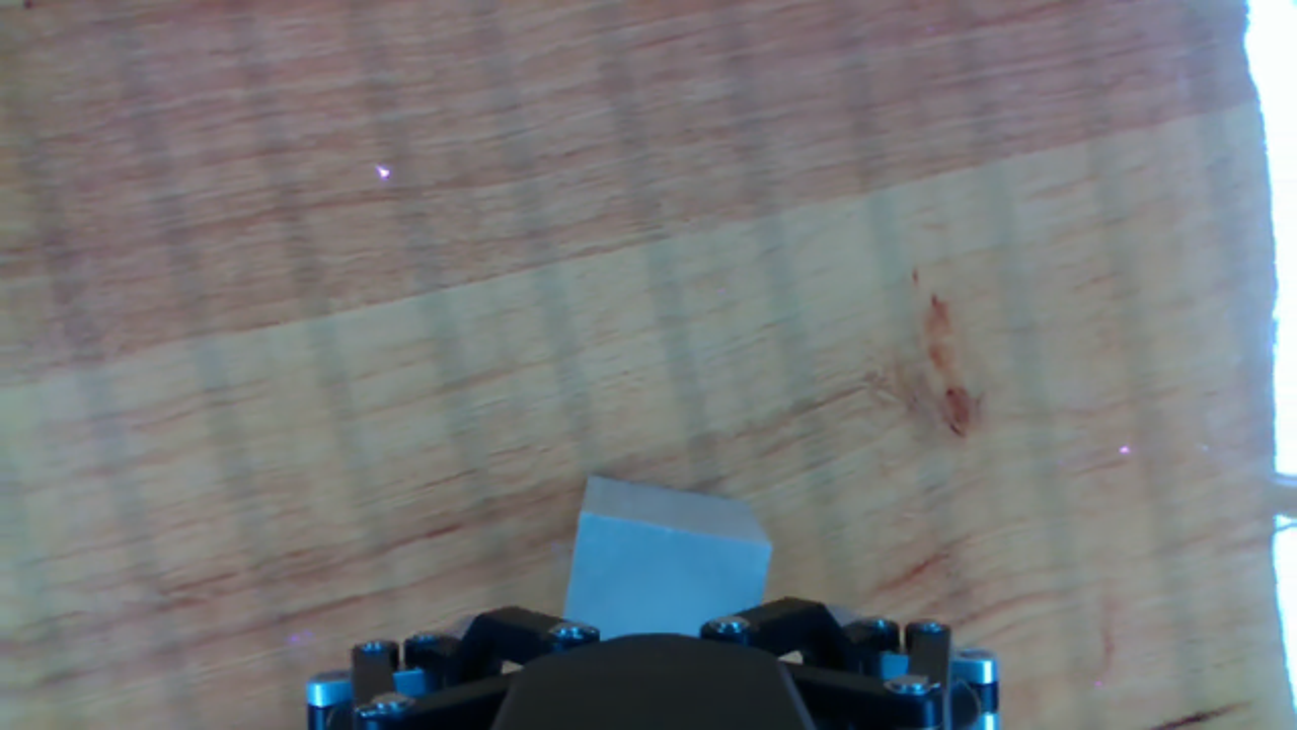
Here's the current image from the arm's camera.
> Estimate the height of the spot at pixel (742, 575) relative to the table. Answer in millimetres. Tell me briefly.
The spot at pixel (742, 575) is 98 millimeters above the table.
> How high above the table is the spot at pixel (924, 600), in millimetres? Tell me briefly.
The spot at pixel (924, 600) is 0 millimeters above the table.
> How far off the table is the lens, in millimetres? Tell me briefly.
The camera is 320 millimeters above the table.
